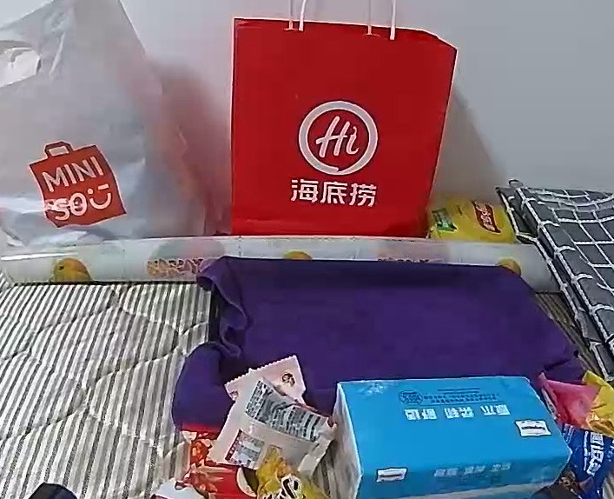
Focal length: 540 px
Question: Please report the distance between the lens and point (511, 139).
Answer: ~715 mm

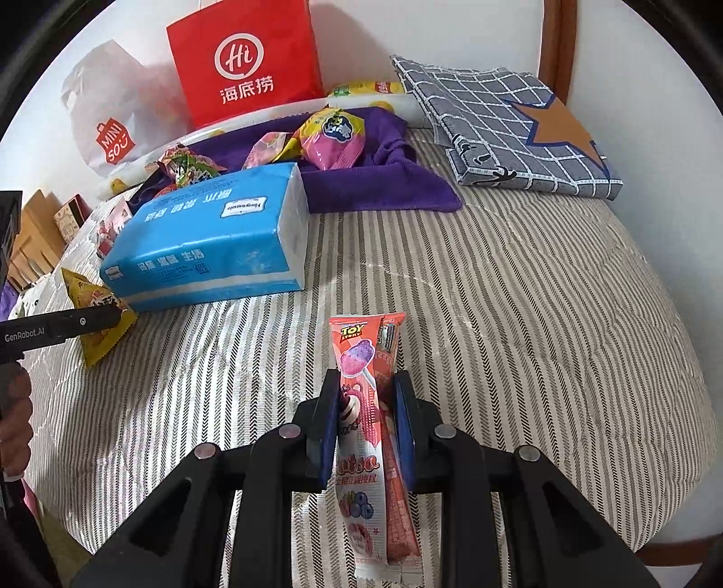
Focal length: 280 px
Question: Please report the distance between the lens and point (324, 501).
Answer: ~108 mm

